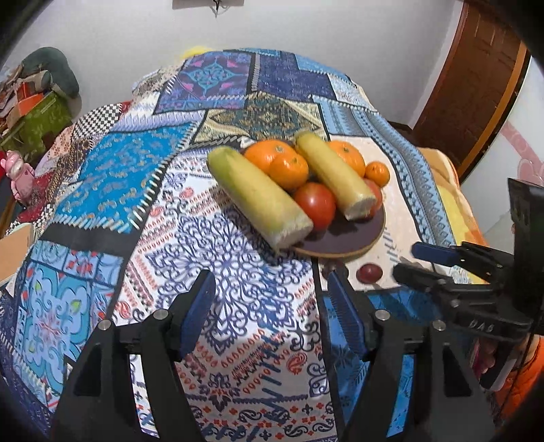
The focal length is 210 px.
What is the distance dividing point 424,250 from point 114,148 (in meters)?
0.515

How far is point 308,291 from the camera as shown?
16.5 cm

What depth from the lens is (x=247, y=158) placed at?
0.206m

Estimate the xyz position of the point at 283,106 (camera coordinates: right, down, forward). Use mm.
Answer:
(21, -222, 369)

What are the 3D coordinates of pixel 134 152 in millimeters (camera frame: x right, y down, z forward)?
(-224, -108, 273)

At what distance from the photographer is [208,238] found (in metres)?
0.188

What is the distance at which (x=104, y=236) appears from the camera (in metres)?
0.160

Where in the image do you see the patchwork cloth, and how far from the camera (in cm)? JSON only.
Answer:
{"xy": [136, 190], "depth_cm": 20.7}

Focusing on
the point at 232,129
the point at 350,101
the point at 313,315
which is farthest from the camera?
the point at 350,101

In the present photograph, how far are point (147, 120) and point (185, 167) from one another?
238 mm

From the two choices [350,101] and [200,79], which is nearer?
[200,79]

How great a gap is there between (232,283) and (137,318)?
85 mm

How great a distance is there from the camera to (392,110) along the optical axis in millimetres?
1640

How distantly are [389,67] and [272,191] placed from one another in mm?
1917

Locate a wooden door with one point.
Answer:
(473,82)

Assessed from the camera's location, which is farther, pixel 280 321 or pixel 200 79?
pixel 200 79

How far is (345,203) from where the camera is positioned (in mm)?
177

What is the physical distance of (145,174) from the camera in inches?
8.81

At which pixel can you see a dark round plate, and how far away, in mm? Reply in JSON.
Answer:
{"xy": [343, 238], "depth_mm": 206}

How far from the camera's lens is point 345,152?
0.763 feet
